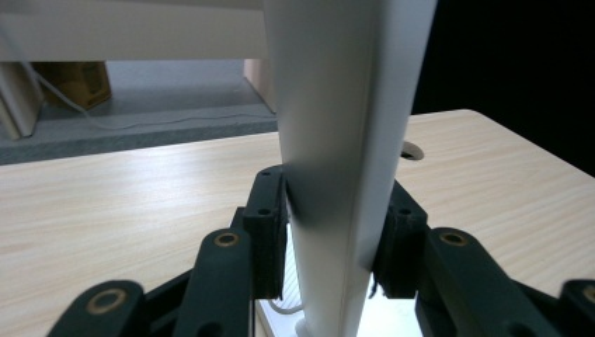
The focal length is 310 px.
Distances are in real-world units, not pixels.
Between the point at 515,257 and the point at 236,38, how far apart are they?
146.0 cm

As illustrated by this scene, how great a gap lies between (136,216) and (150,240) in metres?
0.03

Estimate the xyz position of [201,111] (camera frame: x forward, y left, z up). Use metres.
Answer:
(1.746, 0.551, 0.329)

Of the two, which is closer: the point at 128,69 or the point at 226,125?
the point at 226,125

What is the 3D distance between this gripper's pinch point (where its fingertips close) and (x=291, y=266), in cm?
16.2

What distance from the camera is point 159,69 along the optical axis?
211.0 centimetres

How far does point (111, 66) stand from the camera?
2.03 meters

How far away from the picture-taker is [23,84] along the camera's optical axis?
4.387ft

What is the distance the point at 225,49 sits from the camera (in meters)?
1.48

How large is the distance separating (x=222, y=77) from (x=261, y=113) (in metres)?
0.55

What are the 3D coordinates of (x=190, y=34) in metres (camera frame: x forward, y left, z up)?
(1.366, 0.484, 0.607)

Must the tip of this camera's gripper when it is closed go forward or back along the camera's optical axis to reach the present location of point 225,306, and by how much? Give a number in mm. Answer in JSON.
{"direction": "back", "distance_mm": 60}

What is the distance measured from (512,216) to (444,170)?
94 mm

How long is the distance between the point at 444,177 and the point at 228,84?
1.90 meters

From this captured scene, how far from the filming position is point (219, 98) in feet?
6.24

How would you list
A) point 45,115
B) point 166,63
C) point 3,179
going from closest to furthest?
1. point 3,179
2. point 45,115
3. point 166,63

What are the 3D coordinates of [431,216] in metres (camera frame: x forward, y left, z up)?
(0.330, -0.146, -0.052)

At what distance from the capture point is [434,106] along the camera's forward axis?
4.596 ft

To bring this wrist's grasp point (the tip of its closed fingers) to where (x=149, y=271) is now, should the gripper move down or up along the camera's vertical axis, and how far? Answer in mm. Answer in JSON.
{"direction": "down", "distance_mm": 72}

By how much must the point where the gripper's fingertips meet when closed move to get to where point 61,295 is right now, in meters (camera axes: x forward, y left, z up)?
(0.097, 0.174, -0.081)

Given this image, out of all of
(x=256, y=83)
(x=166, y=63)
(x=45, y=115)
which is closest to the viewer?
(x=45, y=115)

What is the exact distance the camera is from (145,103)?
1725 millimetres

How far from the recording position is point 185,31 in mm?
1350

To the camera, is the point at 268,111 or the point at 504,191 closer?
the point at 504,191

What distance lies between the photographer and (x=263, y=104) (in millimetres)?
1919

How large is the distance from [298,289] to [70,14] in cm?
142.0
